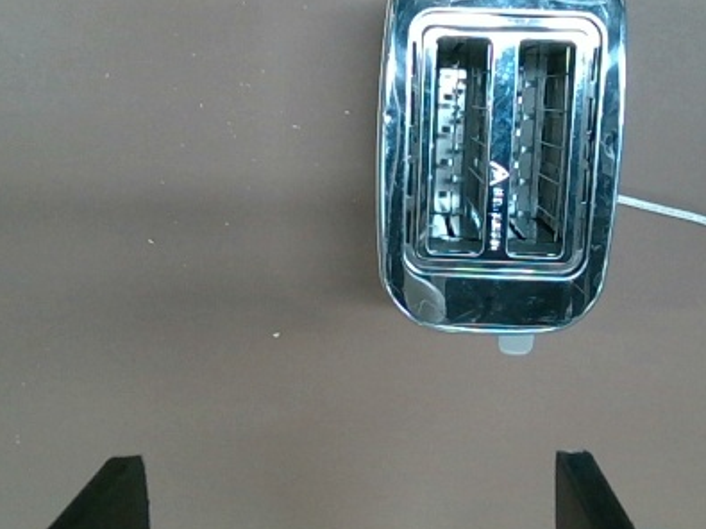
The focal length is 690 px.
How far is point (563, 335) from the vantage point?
0.64m

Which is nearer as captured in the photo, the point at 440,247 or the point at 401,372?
the point at 440,247

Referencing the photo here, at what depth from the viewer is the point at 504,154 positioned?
434mm

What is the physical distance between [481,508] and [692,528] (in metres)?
0.21

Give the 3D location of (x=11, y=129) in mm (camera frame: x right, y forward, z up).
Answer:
(-310, 640, 124)

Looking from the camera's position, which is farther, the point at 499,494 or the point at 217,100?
the point at 499,494

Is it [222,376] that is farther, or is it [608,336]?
[222,376]

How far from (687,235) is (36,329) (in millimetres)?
618

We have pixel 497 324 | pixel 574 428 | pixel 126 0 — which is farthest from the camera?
pixel 574 428

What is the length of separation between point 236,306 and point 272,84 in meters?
0.21

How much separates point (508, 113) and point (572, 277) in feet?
0.38

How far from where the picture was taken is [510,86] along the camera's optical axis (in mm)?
423

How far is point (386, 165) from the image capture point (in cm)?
44.2

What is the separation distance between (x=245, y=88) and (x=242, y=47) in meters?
0.04

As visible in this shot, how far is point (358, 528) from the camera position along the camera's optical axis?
711 mm

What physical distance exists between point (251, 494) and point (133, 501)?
0.59 m

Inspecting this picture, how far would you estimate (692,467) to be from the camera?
2.177ft

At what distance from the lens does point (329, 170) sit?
0.62m

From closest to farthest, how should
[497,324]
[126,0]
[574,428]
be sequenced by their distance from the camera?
[497,324]
[126,0]
[574,428]

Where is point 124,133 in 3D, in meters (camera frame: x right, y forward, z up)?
(-0.207, 0.633, 0.120)

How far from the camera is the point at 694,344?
24.95 inches

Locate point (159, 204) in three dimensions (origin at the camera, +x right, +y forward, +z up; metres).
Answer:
(-0.177, 0.646, 0.056)

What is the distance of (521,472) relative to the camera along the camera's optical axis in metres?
0.68
